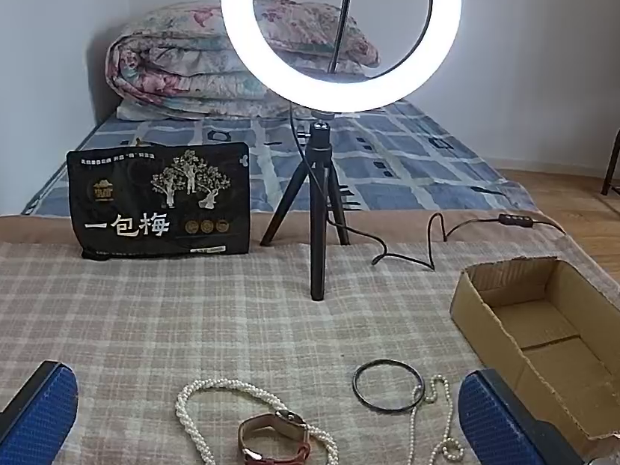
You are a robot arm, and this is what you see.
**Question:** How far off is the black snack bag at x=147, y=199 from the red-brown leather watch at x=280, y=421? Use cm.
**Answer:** around 33.3 cm

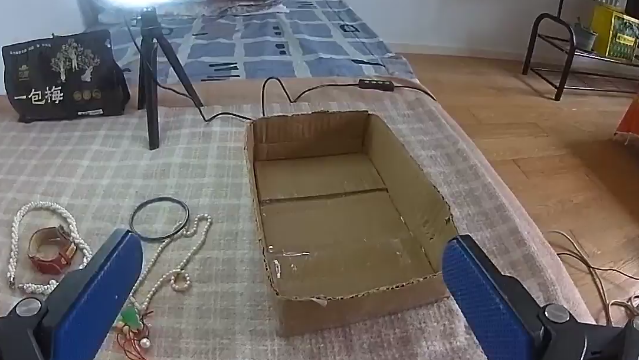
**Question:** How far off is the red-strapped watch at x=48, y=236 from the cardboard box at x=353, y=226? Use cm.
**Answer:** around 34.4 cm

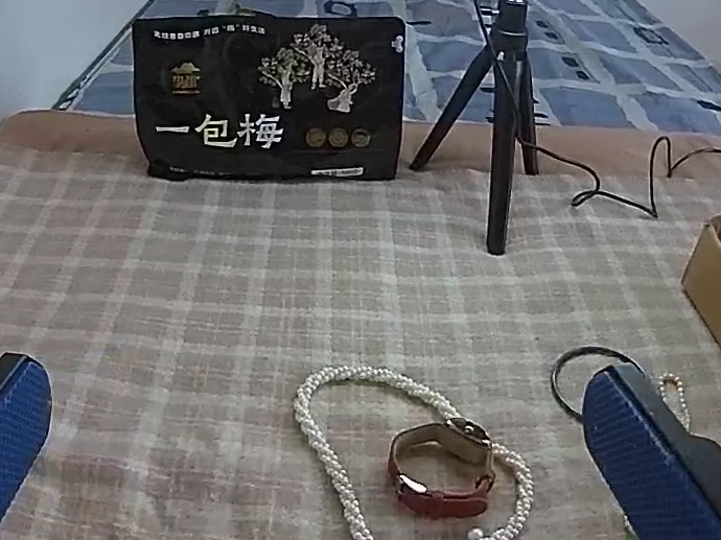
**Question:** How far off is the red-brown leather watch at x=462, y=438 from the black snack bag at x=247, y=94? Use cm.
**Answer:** around 33.9 cm

